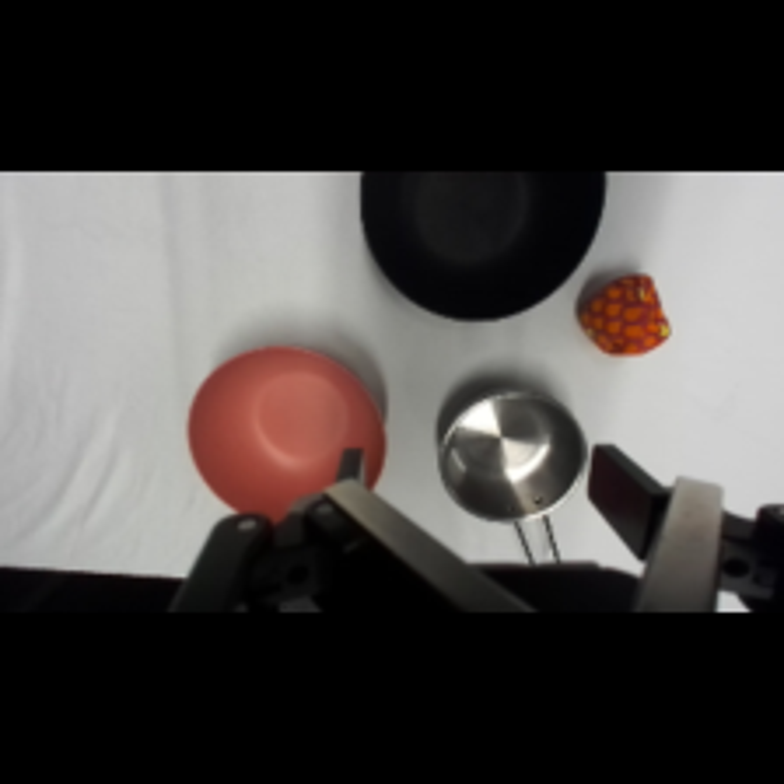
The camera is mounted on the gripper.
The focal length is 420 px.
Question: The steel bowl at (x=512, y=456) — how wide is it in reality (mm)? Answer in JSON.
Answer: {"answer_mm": 128}

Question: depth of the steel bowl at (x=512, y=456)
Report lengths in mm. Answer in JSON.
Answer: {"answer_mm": 429}

